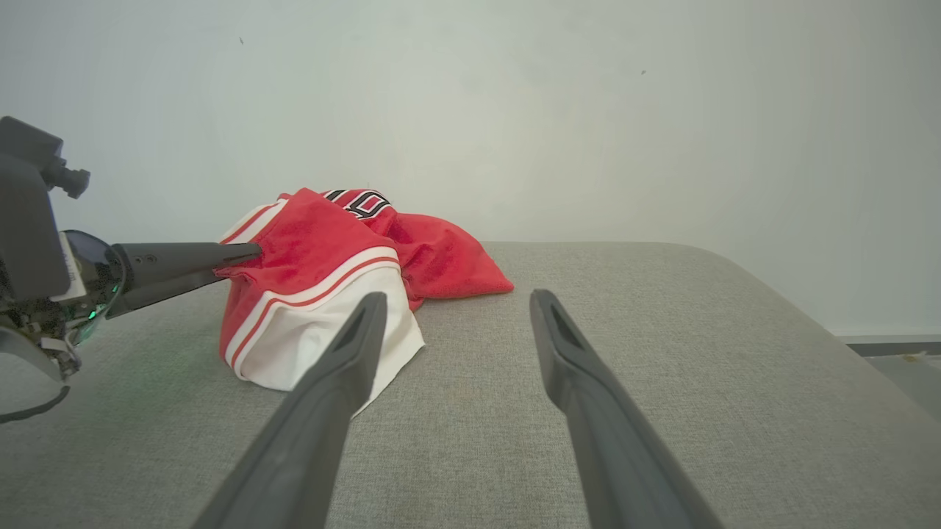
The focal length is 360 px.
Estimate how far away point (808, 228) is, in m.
0.616
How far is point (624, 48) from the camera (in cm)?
49.7
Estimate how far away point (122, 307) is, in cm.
18.5
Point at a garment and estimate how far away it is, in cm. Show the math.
Position in the image: (348, 248)
Endpoints: (233, 368), (424, 216)
Apparent size = √((424 - 233)² + (368 - 216)²) = 244 px
Physical size ≈ 19.2 cm
Distance = focal length · physical size / apparent size = 360 · 19.2 / 244 = 28.3 cm
